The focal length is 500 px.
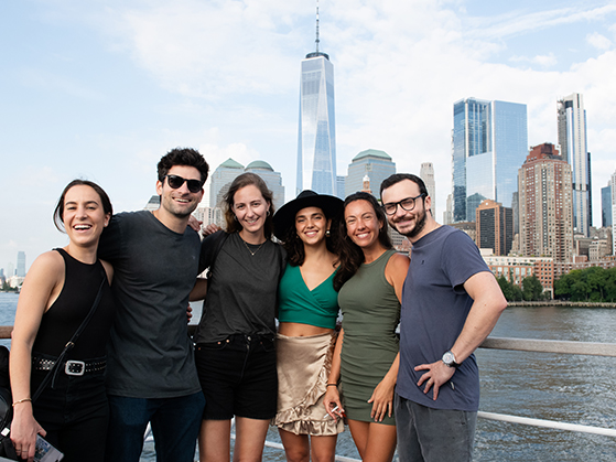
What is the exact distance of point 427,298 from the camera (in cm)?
248

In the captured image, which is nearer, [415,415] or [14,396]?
[14,396]

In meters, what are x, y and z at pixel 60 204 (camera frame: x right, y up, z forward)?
(-1.16, 0.12, 2.39)

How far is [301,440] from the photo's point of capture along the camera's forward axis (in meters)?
2.97

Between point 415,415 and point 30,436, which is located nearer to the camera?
point 30,436

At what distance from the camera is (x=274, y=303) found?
3.00 meters

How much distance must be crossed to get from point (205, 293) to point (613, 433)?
235cm

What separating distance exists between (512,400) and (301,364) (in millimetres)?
22783

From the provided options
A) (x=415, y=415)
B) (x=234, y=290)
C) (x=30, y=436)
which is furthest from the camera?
(x=234, y=290)

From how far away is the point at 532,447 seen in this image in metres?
18.5

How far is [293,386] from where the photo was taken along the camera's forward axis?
9.79 ft

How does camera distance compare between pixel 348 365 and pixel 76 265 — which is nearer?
pixel 76 265

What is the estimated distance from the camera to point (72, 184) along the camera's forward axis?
2405 mm

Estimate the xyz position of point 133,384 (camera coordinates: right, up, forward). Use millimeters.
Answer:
(-880, -776, 2563)

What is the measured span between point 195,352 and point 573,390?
2753 cm

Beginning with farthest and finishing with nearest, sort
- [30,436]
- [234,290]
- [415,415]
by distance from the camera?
[234,290]
[415,415]
[30,436]

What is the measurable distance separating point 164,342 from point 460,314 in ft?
4.95

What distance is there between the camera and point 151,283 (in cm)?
266

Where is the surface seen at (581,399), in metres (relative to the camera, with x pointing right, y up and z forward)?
(13.12, -8.10, 23.78)

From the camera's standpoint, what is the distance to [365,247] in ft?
9.95

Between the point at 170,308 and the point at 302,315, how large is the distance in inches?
30.9

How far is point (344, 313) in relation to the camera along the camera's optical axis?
2927 millimetres

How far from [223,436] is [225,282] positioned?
0.86 m
